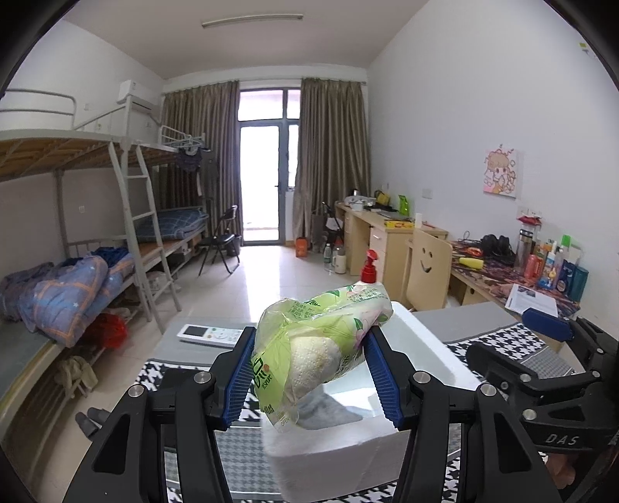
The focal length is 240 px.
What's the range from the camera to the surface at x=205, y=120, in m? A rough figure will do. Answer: The distance from the camera to the surface at x=205, y=120 is 2.86 meters.
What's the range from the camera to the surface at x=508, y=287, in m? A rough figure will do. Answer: The distance from the camera to the surface at x=508, y=287 is 0.69 meters.
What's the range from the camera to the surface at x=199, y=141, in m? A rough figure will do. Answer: The distance from the camera to the surface at x=199, y=141 is 2.51 meters.
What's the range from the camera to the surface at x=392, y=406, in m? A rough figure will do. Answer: The distance from the camera to the surface at x=392, y=406 is 0.07 meters.
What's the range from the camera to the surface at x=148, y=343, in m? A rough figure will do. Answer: The distance from the camera to the surface at x=148, y=343 is 1.38 meters.
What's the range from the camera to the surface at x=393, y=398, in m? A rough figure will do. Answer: The distance from the camera to the surface at x=393, y=398 is 0.07 meters.
